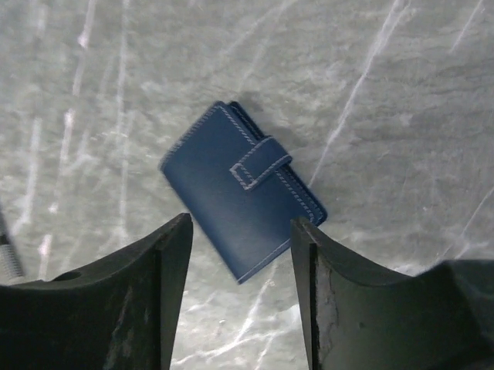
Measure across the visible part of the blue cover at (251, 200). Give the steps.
Actual size ~ 10.5 cm
Opposite edges: (197, 122), (285, 249)
Size in the image = sqrt((285 - 197)**2 + (249 - 122)**2) = 155 px
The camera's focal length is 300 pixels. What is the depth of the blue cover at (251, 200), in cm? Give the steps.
Distance from the camera = focal length * actual size / size in the image = 300 * 10.5 / 155 = 20.3 cm
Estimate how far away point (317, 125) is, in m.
0.205
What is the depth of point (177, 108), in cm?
24.0
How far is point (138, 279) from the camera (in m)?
0.079
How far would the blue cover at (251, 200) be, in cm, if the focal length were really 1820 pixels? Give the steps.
Distance from the camera = focal length * actual size / size in the image = 1820 * 10.5 / 155 = 123.3 cm
